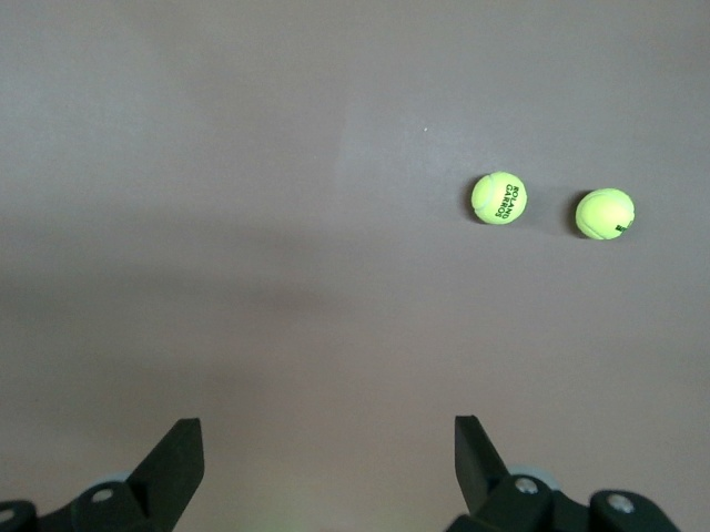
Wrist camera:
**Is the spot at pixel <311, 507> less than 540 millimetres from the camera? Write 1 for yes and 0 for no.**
0

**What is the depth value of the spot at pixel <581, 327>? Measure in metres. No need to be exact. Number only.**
0.63

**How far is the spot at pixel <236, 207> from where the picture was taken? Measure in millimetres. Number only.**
606

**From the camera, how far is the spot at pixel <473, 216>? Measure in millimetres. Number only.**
604

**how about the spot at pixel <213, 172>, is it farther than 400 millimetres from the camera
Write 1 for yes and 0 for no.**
1

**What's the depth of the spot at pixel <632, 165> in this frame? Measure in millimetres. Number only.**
588

